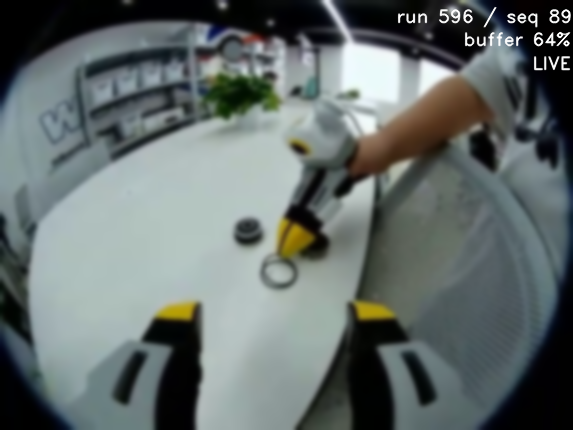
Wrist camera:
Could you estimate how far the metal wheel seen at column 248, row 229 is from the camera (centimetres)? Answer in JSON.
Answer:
{"answer_cm": 26.8}
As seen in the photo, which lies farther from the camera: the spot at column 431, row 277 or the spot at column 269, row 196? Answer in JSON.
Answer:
{"answer": "spot at column 269, row 196"}
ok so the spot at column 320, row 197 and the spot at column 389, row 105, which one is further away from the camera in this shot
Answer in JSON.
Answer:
{"answer": "spot at column 389, row 105"}
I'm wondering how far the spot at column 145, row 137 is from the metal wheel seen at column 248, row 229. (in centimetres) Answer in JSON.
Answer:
{"answer_cm": 259.3}
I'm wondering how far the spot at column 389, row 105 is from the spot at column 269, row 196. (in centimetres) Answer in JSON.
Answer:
{"answer_cm": 513.5}
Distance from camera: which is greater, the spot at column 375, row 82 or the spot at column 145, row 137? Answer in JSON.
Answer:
{"answer": "spot at column 375, row 82"}
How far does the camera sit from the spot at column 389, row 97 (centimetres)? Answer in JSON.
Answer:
{"answer_cm": 355.2}
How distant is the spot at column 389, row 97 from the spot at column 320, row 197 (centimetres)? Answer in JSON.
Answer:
{"answer_cm": 522.2}
